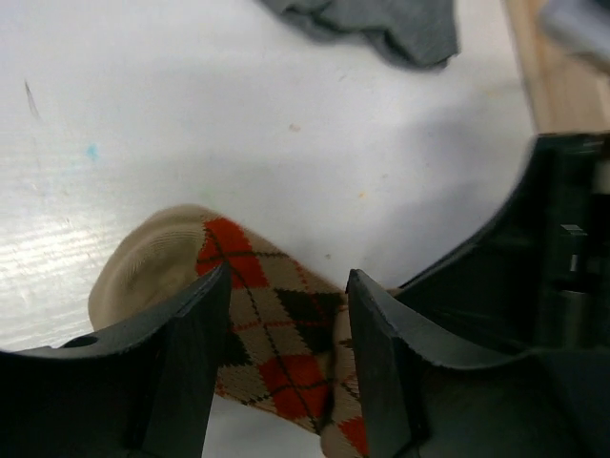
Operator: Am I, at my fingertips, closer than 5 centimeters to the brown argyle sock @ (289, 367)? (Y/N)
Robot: N
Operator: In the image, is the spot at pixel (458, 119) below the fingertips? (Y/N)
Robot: N
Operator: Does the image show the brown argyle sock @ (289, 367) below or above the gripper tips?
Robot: below
